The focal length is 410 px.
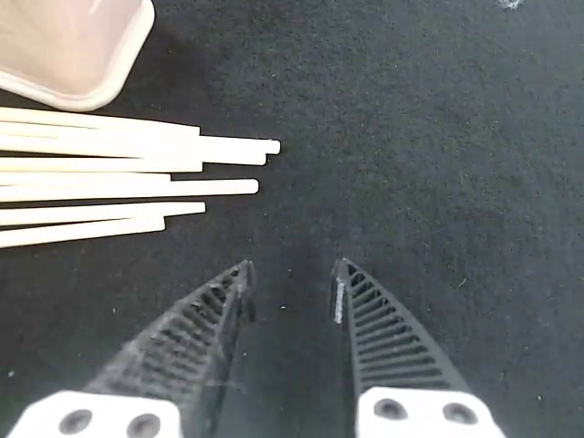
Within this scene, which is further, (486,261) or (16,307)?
(486,261)

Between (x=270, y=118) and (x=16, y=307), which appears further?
(x=270, y=118)

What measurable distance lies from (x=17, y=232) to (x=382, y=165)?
153mm

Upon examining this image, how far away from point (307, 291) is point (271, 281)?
0.016 metres

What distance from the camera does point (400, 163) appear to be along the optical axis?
19.8 cm

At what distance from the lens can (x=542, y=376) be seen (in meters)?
0.179

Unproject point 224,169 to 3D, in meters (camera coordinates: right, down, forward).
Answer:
(-0.027, -0.019, 0.178)

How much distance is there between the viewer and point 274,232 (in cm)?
17.4

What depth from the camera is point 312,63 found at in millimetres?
207

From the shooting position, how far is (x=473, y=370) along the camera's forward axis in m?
0.174

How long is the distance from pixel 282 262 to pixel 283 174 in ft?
0.130

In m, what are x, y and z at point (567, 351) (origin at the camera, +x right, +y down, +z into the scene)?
(0.126, 0.062, 0.185)

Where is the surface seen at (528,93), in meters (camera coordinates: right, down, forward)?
(0.134, -0.066, 0.231)

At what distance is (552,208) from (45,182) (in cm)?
23.1

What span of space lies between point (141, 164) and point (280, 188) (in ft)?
0.191

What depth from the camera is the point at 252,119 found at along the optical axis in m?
0.189

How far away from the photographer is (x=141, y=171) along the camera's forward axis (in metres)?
0.169

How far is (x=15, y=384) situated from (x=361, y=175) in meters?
0.156

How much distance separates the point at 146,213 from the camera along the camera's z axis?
6.41 inches

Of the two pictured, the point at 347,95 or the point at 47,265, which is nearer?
the point at 47,265

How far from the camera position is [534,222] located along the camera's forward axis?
20.4 centimetres
